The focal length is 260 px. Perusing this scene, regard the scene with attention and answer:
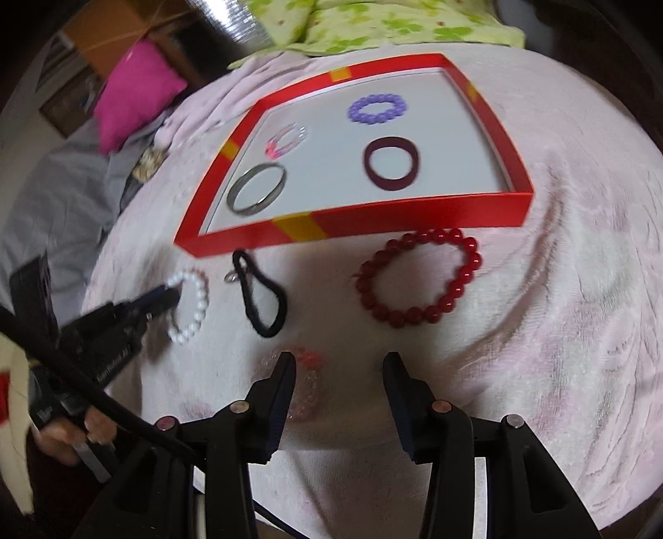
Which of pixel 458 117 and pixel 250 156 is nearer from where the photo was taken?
pixel 458 117

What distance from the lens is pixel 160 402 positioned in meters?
0.173

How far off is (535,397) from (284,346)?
0.140 metres

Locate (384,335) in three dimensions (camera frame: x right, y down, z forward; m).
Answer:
(0.025, 0.022, 0.127)

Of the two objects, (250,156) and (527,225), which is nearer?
(527,225)

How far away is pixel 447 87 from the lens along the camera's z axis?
0.616 ft

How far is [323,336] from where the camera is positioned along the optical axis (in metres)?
0.138

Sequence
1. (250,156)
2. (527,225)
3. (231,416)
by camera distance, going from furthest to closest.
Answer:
(250,156), (527,225), (231,416)

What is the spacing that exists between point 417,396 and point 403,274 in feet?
0.233

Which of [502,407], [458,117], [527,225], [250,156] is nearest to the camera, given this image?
[502,407]

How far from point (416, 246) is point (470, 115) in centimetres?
15.2

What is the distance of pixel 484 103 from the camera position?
130mm

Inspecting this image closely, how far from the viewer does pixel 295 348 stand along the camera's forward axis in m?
0.142

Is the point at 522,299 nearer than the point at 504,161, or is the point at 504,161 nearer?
the point at 522,299

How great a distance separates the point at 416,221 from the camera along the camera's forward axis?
133 mm

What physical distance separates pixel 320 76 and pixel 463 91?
0.190 m

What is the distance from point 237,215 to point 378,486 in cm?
22.4

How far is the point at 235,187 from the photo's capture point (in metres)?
0.220

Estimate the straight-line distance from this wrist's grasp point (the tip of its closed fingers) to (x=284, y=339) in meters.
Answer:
0.037

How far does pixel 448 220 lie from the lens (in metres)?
0.127

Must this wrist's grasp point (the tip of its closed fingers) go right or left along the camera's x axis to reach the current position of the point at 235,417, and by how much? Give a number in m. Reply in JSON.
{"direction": "left", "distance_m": 0.034}

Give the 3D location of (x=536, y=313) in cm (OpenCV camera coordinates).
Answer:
(9.7, 1.0, 9.5)

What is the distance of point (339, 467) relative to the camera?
0.361 ft

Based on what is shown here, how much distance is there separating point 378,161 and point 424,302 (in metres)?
0.113

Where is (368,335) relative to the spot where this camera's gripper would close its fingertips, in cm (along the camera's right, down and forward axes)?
(1.6, -1.4, 0.0)

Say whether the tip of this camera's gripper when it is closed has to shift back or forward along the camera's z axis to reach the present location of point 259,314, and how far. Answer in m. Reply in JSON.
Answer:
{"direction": "forward", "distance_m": 0.031}

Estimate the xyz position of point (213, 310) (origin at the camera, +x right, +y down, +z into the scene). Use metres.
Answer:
(-0.096, 0.014, 0.182)
